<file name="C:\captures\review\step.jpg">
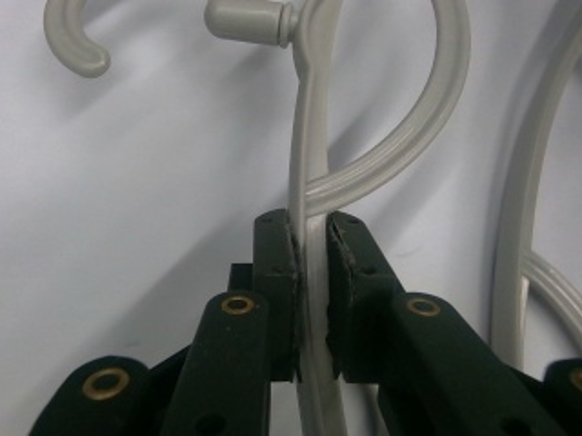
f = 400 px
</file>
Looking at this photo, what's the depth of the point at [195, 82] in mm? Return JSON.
{"value_mm": 150}
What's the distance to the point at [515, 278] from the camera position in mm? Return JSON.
{"value_mm": 128}
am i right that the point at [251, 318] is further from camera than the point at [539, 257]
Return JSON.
{"value": false}
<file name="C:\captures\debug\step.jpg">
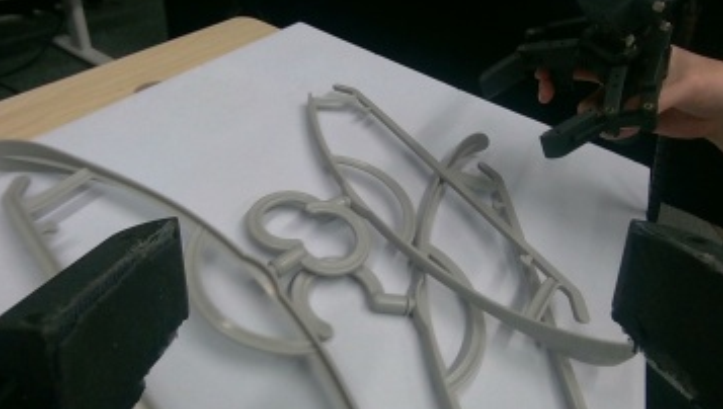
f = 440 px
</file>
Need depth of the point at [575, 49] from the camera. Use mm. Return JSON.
{"value_mm": 353}
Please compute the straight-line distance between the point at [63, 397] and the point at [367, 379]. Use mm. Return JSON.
{"value_mm": 235}
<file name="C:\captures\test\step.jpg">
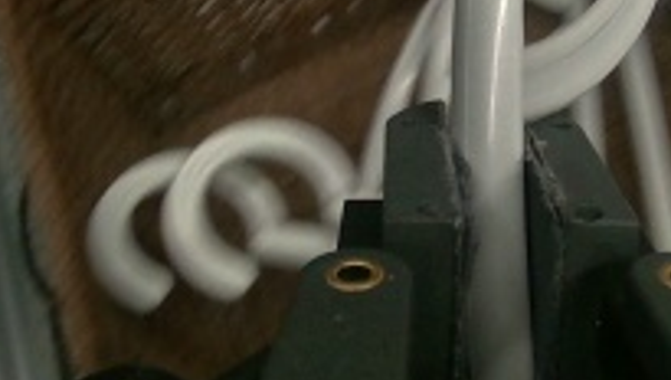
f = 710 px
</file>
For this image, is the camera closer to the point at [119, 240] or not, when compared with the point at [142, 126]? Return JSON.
{"value": true}
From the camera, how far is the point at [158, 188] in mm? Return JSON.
{"value_mm": 274}
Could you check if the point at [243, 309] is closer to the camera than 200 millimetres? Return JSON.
{"value": false}
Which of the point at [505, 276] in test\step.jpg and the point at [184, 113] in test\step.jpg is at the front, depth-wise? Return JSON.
{"value": "point at [505, 276] in test\\step.jpg"}
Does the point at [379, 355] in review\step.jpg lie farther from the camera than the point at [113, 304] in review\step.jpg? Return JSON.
{"value": false}
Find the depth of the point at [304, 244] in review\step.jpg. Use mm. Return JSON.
{"value_mm": 90}
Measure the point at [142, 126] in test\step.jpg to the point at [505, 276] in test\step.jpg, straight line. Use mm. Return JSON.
{"value_mm": 295}
